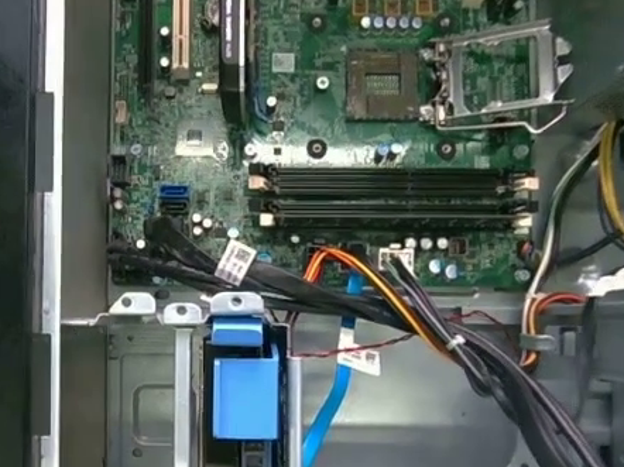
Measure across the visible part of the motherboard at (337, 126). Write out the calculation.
Real size ≈ 23.7 cm
Endpoints: (112, 126), (527, 126)
Apparent size = 527 - 112 = 415 px
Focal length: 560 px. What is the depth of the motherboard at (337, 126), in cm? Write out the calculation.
Depth = focal length × real size / apparent size = 560 × 23.7 / 415 = 32.0 cm
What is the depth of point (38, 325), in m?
0.17
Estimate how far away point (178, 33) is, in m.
0.32
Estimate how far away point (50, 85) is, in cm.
17.7
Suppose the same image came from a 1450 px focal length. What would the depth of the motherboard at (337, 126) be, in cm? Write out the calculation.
Depth = focal length × real size / apparent size = 1450 × 23.7 / 415 = 82.8 cm
